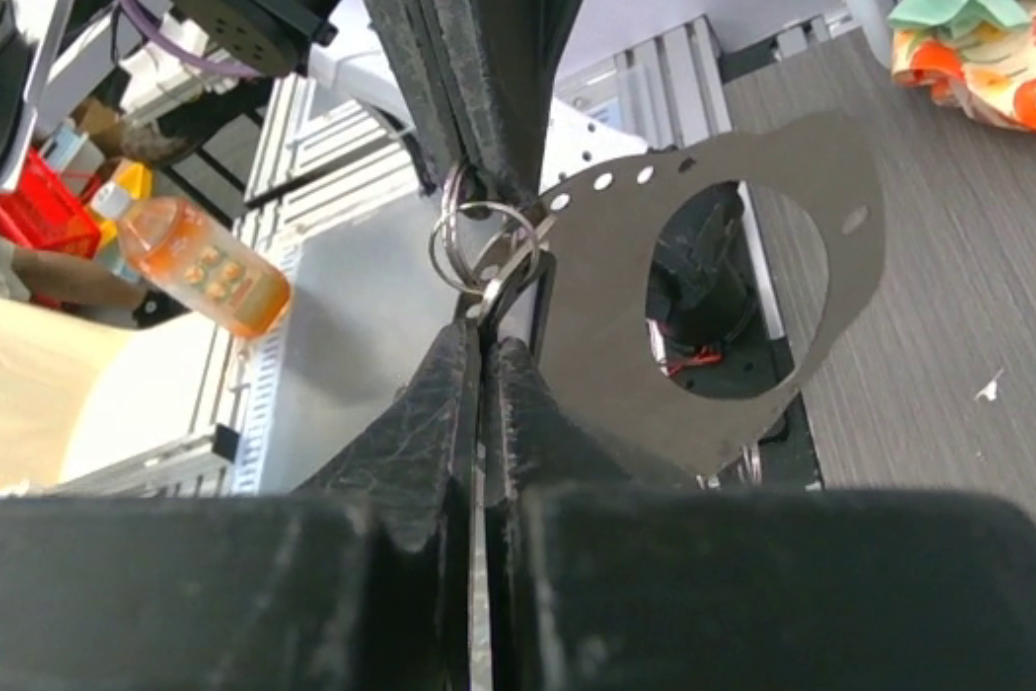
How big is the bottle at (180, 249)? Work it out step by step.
Actual size ~ 20.4 cm
Opposite edges: (100, 188), (275, 323)
Apparent size = sqrt((275 - 100)**2 + (323 - 188)**2) = 221 px
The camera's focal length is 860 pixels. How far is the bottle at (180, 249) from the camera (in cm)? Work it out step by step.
Distance from the camera = focal length * actual size / apparent size = 860 * 20.4 / 221 = 79.4 cm
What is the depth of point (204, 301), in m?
0.80
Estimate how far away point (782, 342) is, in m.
0.55
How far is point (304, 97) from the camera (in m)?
1.11
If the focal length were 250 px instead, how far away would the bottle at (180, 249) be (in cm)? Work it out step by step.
Distance from the camera = focal length * actual size / apparent size = 250 * 20.4 / 221 = 23.1 cm
